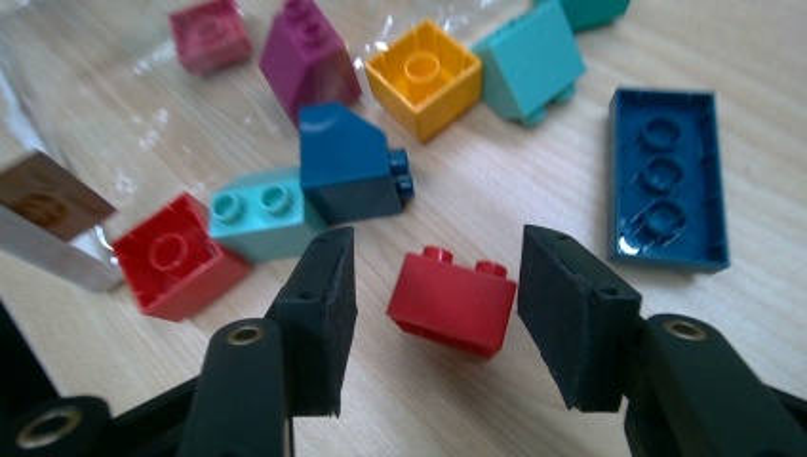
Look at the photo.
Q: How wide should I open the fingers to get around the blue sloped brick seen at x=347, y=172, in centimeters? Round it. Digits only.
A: 3
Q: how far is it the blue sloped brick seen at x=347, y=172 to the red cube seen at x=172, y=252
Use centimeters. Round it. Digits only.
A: 7
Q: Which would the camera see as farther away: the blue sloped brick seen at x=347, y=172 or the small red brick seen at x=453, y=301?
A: blue sloped brick
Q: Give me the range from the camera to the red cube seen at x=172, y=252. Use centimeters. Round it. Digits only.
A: 14
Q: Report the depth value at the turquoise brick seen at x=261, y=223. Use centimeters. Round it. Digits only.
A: 13
